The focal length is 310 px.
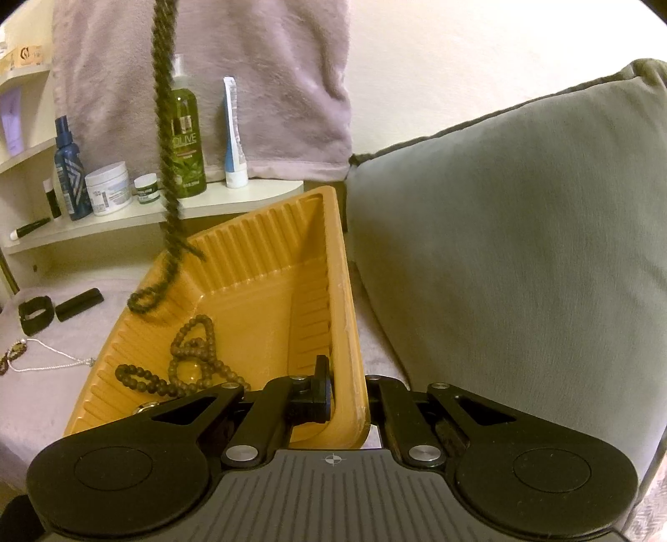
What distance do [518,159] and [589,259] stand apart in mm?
76

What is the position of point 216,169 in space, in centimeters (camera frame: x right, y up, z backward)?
(-14.8, 15.0, -35.6)

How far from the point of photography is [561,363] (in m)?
0.139

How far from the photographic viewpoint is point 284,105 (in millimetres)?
322

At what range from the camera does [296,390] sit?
0.298 feet

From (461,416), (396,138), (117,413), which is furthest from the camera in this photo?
(396,138)

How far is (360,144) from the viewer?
40.5cm

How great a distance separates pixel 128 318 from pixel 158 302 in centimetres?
5.5

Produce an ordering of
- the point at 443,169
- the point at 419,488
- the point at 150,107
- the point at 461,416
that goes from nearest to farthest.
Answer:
the point at 419,488, the point at 461,416, the point at 443,169, the point at 150,107

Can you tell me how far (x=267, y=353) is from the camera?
0.222m

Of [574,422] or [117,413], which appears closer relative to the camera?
[574,422]

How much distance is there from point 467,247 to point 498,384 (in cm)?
9.0

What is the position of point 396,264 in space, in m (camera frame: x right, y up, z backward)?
(0.050, 0.019, -0.248)

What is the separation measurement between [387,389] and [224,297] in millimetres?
239

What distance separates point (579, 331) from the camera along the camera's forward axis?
0.428ft

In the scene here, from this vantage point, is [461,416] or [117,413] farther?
[117,413]

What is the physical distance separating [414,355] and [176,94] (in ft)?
1.182

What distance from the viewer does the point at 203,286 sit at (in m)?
0.304

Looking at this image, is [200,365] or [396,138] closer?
[200,365]

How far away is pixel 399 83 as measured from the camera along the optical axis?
0.355m

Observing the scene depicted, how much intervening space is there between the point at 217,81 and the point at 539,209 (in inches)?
13.89

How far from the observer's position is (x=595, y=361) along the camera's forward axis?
0.122 metres

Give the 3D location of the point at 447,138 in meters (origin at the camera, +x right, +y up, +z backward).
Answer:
(0.096, 0.127, -0.231)
